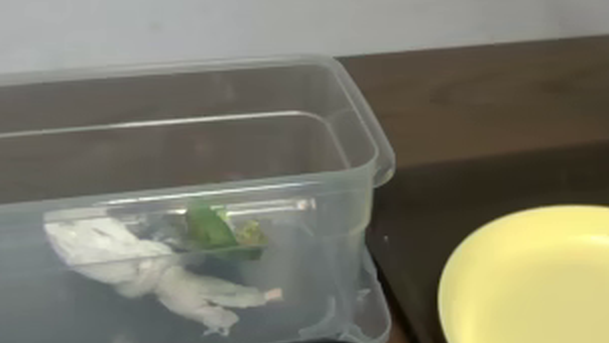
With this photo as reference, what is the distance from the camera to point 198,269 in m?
0.274

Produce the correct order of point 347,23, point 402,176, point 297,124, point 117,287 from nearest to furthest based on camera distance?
1. point 117,287
2. point 297,124
3. point 402,176
4. point 347,23

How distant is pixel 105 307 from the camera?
0.274 metres

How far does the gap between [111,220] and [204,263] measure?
44mm

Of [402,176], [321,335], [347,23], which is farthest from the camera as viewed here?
[347,23]

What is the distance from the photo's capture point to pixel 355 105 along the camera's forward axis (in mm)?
310

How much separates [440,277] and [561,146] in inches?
7.37

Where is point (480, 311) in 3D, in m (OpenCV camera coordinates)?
(0.089, 0.071, 0.328)

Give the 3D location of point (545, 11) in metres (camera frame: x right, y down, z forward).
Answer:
(0.237, -0.156, 0.652)

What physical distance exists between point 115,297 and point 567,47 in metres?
0.534

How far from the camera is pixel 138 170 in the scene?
377 millimetres

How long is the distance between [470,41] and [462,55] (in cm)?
2.6

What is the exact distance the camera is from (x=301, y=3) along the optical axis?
1.952 ft

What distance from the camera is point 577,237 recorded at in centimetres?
37.2

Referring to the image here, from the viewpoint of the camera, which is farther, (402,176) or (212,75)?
(402,176)

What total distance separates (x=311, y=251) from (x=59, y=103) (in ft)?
0.546

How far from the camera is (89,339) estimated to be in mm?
281

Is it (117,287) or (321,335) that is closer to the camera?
(117,287)

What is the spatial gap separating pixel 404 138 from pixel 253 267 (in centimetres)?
24.6

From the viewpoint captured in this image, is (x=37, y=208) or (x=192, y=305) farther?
(x=192, y=305)

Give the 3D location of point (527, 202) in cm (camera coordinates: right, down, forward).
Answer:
(14.2, 2.0, 41.7)

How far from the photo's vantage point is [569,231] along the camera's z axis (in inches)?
14.69

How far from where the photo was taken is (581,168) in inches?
17.58
